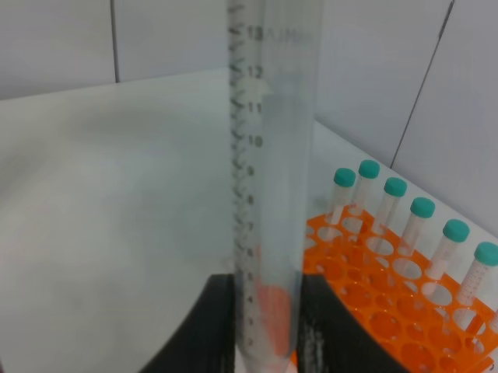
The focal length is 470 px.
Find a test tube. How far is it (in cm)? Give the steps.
Position in the image: (394, 188)
Opposite edges: (379, 235), (398, 177)
Apparent span = √((398 − 379)² + (235 − 177)²) = 61 px
Real span ≈ 6.8 cm
Depth = focal length × real span / apparent span = 470 × 6.8 / 61 = 52.4 cm
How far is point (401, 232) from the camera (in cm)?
60.5
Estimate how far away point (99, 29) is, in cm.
80.2
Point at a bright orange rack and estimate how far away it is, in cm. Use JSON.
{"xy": [450, 343], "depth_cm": 9.5}
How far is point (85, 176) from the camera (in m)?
0.611
